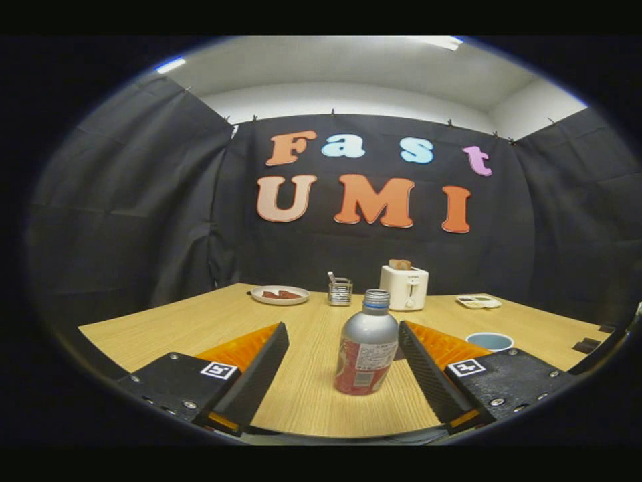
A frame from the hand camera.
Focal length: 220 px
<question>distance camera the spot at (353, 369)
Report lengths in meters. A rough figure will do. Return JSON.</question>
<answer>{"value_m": 0.21}</answer>
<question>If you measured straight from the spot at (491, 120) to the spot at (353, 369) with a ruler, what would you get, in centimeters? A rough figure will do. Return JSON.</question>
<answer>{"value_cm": 176}</answer>
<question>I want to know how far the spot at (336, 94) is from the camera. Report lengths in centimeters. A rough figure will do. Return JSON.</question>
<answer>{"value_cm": 105}</answer>
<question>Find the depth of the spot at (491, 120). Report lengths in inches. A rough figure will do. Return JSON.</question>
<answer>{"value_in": 37}</answer>
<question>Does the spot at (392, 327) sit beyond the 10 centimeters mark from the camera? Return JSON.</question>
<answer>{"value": true}</answer>
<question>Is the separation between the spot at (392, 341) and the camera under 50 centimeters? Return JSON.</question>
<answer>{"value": true}</answer>
